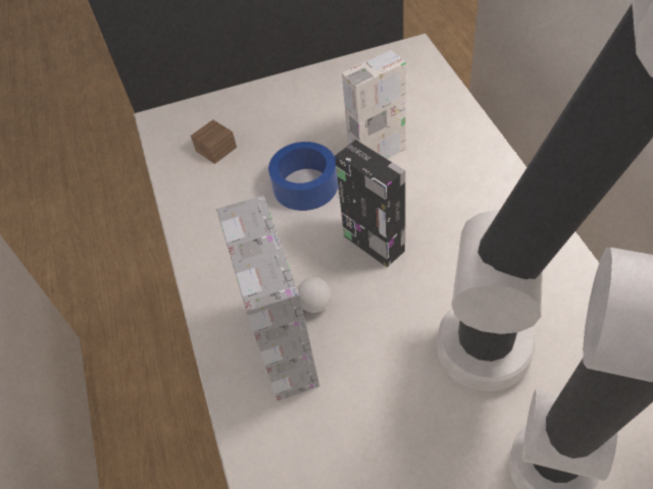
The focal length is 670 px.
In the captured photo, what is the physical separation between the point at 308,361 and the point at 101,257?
118.3cm

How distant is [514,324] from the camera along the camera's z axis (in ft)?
2.349

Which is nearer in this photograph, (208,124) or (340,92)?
(208,124)

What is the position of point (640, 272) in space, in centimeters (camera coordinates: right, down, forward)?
(17.7, 1.6, 36.9)

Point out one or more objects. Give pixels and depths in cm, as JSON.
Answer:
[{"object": "ball", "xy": [314, 294], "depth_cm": 89.6}, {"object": "block", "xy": [213, 142], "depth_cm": 110.8}, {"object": "box", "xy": [371, 202], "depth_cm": 87.8}]

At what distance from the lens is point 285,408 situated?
0.848 metres

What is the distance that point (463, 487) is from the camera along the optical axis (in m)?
0.766

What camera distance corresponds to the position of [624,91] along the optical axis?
1.567 ft

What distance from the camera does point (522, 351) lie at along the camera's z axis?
825mm

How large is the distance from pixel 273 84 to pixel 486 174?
0.440 metres

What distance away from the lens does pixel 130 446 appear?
148.8 cm

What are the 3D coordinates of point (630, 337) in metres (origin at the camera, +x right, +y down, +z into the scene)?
(0.168, 0.052, 0.363)

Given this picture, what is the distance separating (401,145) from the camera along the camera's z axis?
1097mm

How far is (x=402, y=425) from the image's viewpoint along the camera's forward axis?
81.9 cm

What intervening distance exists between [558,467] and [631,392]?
0.267 metres

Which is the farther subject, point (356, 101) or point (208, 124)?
point (208, 124)

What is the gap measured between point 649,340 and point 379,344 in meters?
0.547

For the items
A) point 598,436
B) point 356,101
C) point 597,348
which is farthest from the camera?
point 356,101
